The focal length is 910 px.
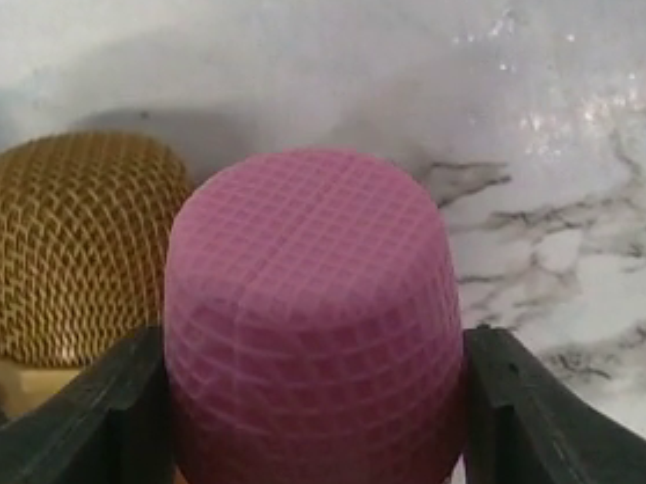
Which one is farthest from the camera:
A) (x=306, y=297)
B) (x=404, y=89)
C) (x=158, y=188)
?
(x=404, y=89)

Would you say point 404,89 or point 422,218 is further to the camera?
point 404,89

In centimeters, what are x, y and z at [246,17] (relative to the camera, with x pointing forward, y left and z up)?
(17.7, 1.5, 4.4)

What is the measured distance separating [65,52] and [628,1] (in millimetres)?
110

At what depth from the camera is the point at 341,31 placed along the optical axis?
176mm

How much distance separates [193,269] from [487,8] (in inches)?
3.46

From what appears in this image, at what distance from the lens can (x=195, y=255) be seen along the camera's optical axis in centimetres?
11.8

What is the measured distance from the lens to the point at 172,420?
12.7cm

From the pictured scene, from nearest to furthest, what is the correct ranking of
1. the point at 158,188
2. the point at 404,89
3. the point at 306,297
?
the point at 306,297 < the point at 158,188 < the point at 404,89

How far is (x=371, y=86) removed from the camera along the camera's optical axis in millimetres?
180

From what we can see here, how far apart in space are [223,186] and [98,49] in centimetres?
7.0

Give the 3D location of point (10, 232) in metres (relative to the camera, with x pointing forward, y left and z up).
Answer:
(0.153, 0.052, 0.002)

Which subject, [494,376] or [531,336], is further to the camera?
[531,336]

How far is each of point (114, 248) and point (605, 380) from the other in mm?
114

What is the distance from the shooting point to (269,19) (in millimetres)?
177

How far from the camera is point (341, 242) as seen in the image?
11.7cm

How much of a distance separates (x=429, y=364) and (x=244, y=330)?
2.4 centimetres

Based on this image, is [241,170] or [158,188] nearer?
[241,170]

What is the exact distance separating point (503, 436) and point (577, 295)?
0.325 ft

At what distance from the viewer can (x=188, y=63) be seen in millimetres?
181

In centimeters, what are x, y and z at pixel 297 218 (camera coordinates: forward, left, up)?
(12.0, 0.3, 0.3)

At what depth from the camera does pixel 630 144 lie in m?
0.181

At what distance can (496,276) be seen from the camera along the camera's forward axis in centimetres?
19.5
